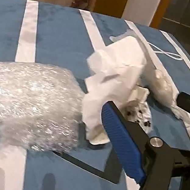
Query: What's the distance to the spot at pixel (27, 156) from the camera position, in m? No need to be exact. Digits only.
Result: 0.16
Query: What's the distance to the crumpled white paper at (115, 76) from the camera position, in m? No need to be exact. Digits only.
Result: 0.18
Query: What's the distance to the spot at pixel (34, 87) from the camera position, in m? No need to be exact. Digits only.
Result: 0.18
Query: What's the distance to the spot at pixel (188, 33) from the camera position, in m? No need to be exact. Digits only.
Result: 1.51
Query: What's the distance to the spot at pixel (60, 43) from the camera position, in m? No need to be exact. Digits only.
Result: 0.30
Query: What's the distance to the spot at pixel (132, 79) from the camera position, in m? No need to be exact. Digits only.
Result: 0.19
